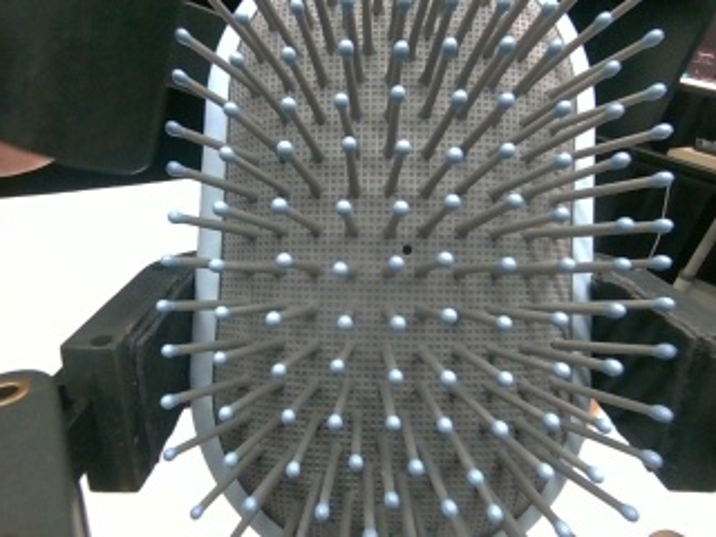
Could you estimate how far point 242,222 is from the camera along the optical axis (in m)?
0.082

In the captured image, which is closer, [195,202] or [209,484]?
[209,484]

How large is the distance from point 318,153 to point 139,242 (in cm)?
33.8

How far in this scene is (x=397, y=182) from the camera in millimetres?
83

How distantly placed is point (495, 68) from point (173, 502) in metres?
0.202

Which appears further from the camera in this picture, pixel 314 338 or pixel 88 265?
pixel 88 265

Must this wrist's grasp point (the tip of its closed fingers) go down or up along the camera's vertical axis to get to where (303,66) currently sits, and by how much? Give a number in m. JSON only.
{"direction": "up", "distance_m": 0.044}

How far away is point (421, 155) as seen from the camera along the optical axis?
3.47 inches

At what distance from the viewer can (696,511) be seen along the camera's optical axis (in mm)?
254

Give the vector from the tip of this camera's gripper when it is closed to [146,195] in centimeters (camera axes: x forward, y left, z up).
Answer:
(35.0, 21.0, 7.7)

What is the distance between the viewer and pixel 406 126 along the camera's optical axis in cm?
8.9

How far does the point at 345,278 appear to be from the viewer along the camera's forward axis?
0.086 meters

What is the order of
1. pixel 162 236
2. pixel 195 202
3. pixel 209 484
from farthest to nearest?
1. pixel 195 202
2. pixel 162 236
3. pixel 209 484

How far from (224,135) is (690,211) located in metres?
1.691

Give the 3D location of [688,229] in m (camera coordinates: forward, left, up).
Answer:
(1.455, -0.977, 0.116)

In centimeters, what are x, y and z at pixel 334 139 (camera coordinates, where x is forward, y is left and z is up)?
(8.9, 0.4, 2.4)

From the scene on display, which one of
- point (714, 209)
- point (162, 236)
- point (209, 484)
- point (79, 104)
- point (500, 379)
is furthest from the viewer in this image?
point (714, 209)

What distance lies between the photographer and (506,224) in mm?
86

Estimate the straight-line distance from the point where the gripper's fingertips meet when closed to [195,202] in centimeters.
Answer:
40.4

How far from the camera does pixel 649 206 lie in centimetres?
150.7

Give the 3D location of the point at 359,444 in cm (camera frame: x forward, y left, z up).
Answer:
(8.2, 0.0, -3.0)

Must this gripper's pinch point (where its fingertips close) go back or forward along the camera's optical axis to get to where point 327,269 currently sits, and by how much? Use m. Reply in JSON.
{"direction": "back", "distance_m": 0.026}

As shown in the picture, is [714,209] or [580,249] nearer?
[580,249]

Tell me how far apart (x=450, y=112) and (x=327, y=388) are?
0.168 feet

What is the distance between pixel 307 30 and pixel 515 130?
0.041m

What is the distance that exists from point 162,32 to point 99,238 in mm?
370

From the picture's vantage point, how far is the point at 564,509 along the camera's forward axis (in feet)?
0.783
